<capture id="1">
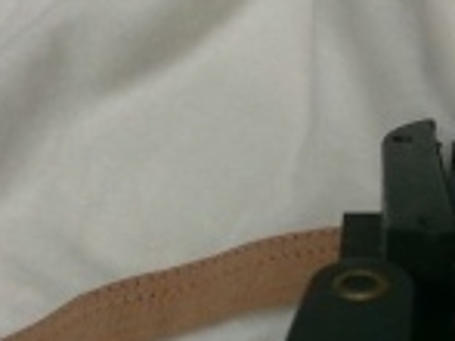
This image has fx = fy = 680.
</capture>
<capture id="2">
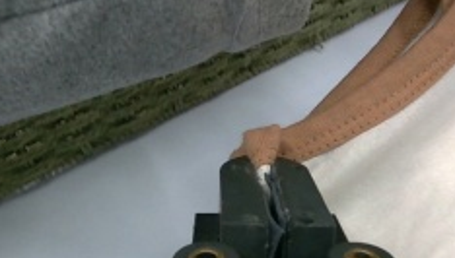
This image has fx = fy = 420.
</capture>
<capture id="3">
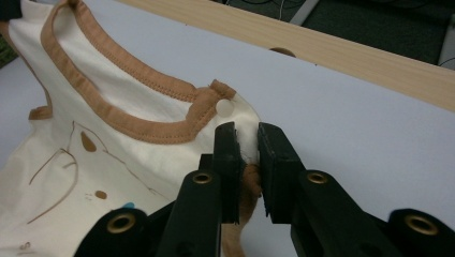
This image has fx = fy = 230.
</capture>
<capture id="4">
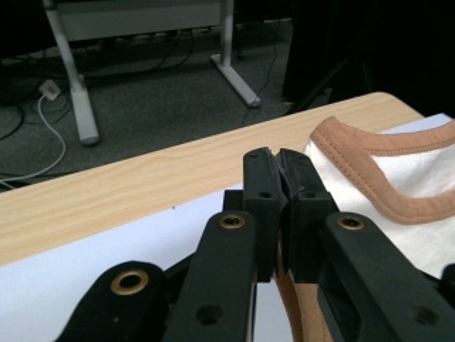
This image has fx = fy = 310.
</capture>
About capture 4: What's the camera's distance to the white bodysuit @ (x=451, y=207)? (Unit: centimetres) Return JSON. {"value_cm": 15}
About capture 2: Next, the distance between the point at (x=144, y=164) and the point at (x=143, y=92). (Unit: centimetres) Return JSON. {"value_cm": 4}
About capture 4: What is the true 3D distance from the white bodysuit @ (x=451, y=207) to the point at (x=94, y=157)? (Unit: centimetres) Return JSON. {"value_cm": 123}
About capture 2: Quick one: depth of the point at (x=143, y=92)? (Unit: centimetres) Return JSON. {"value_cm": 22}
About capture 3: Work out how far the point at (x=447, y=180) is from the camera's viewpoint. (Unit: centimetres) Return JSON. {"value_cm": 21}
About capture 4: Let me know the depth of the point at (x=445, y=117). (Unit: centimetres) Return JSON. {"value_cm": 41}
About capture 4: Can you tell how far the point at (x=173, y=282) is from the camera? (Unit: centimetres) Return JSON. {"value_cm": 7}
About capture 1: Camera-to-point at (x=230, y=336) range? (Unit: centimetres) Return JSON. {"value_cm": 11}
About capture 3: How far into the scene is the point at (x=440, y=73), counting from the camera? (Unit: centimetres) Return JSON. {"value_cm": 30}
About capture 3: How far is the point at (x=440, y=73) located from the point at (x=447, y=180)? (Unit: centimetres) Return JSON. {"value_cm": 17}
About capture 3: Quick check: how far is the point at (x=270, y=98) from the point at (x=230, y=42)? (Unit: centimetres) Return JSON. {"value_cm": 11}
